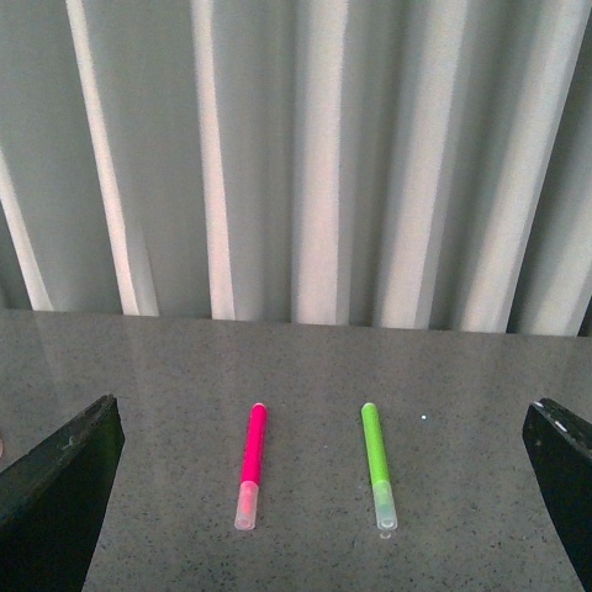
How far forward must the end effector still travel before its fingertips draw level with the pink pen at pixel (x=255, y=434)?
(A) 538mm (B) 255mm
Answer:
(B)
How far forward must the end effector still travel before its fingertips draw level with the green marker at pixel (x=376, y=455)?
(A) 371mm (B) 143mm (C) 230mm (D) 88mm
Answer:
(C)
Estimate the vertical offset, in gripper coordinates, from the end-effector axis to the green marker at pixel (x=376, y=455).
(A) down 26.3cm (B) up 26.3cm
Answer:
(A)
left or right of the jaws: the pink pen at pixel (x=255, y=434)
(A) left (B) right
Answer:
(A)
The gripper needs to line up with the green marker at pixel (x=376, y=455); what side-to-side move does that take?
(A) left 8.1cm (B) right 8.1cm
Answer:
(B)
